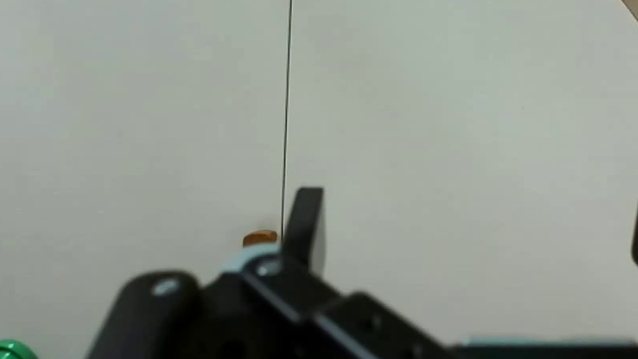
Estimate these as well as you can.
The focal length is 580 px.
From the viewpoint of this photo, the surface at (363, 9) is 448 millimeters away.
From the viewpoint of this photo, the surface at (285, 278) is 115 millimeters away.
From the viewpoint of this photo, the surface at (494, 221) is 471 millimeters away.
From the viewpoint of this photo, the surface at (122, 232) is 608 millimeters away.
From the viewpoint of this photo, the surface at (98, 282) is 641 millimeters away.
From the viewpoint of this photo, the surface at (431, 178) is 477 millimeters away.
